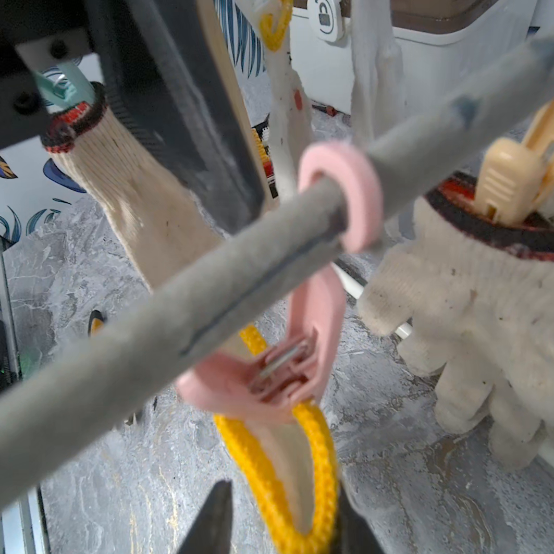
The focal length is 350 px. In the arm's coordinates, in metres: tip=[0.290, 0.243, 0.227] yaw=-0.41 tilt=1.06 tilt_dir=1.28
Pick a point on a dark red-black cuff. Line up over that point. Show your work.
Dark red-black cuff: pixel (522, 239)
Where the gripper would land: (283, 501)
Gap right in the picture ≈ 0.082 m
Gap up in the picture ≈ 0.069 m
Picture right, in the arm's axes = (cos(yaw), sin(yaw)) = (cos(-0.41), sin(-0.41)) = (0.917, -0.399)
Picture up, in the arm's axes = (-sin(yaw), cos(yaw)) = (0.399, 0.917)
Move = gap right · picture right + gap up · picture up = 0.082 · (0.917, -0.399) + 0.069 · (0.399, 0.917) = (0.103, 0.031) m
New position = tip + move = (0.290, 0.243) + (0.103, 0.031) = (0.393, 0.274) m
Distance to move = √(0.103² + 0.031²) = 0.108 m
Lined up to begin with (within 0.02 m)? 0.108 ≥ 0.02, so no
